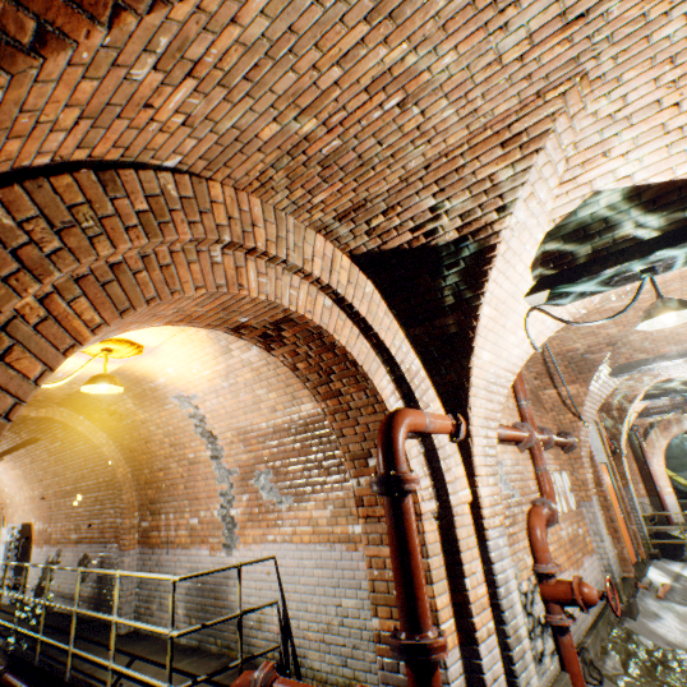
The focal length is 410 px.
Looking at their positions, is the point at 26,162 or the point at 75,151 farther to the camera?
the point at 75,151

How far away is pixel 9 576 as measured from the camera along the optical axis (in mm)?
11334

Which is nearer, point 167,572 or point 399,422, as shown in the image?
point 399,422

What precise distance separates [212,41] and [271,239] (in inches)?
52.4

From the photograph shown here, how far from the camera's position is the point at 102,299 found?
189 cm

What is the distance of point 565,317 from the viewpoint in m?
5.02

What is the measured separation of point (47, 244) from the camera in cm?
162

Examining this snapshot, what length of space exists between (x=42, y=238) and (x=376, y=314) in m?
2.57

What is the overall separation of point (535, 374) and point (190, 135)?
286 inches

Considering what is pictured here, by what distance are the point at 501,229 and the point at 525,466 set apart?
4073 mm

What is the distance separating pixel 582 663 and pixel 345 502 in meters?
3.37

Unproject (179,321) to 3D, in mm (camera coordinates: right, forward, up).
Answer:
(-1196, 2889, 165)

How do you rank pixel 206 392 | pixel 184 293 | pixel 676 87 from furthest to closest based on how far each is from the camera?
pixel 206 392 → pixel 676 87 → pixel 184 293

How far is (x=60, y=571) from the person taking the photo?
9.49 metres

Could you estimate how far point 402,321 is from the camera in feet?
13.2

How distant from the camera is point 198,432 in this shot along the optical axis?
20.7 feet

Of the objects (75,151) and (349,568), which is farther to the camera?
(349,568)

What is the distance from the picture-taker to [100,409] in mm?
6992

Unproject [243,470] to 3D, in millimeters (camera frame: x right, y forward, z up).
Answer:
(-1481, 5963, -1851)

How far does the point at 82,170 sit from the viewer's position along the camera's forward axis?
1.81 meters

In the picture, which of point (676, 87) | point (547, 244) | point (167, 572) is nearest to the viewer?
point (676, 87)

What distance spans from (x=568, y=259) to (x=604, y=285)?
52cm

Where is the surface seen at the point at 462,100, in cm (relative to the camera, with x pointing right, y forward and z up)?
(70, 241, 144)
